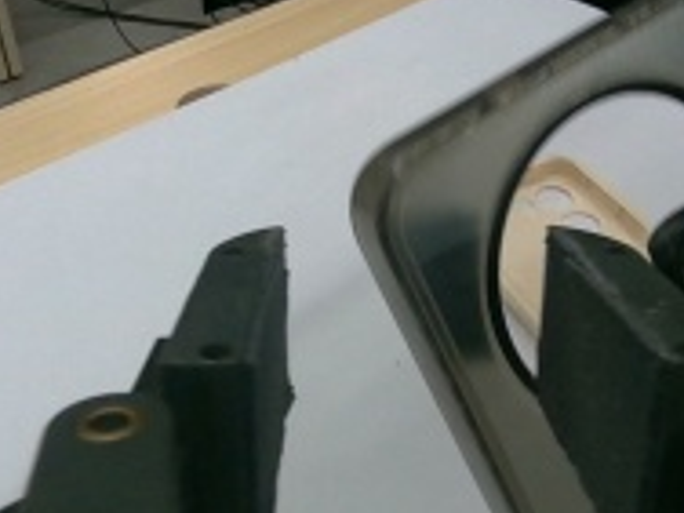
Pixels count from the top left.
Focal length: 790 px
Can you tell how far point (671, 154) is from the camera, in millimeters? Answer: 410 millimeters
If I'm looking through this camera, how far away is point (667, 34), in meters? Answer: 0.121 meters
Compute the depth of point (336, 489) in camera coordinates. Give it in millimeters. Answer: 265 millimeters
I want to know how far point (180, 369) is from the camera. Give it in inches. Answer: 3.0 inches
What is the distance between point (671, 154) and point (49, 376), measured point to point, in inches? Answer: 12.6 inches
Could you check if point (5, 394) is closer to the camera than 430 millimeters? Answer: yes
